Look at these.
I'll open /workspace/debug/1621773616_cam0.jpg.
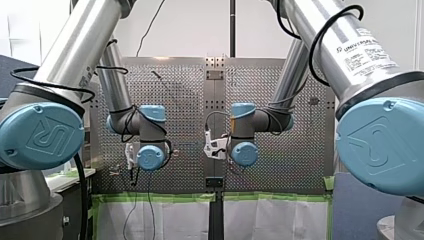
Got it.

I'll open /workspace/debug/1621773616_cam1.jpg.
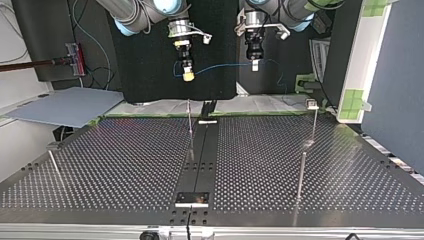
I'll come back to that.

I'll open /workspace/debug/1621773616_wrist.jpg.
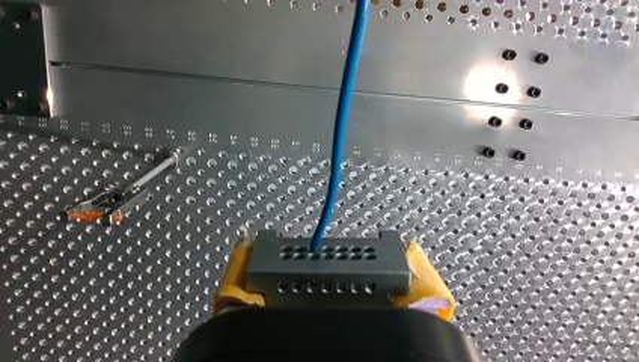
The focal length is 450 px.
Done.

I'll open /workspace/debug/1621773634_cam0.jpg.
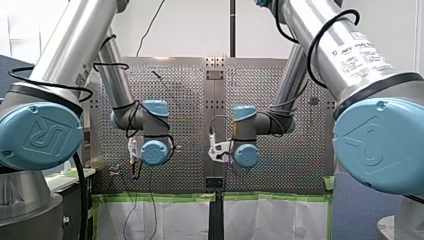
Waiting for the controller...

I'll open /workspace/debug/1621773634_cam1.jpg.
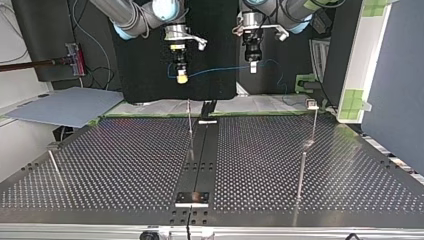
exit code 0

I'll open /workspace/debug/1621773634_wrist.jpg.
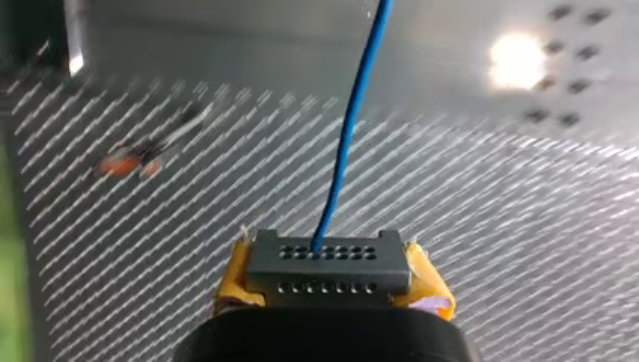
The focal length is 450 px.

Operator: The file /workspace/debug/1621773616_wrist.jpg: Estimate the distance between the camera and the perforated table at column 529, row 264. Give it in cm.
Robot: The perforated table at column 529, row 264 is at a depth of 48.0 centimeters.
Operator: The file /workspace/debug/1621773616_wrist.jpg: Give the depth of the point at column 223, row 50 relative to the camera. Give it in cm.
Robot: From where the picture was taken, the point at column 223, row 50 is about 41.3 centimeters away.
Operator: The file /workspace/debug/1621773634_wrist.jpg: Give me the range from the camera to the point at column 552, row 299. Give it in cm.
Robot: The distance between the lens and the point at column 552, row 299 is 47.9 centimeters.
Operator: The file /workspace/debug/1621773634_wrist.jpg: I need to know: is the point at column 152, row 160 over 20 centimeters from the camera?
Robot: yes
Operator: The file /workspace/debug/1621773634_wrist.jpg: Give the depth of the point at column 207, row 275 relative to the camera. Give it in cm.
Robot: The point at column 207, row 275 sits 48.7 centimeters from the camera.
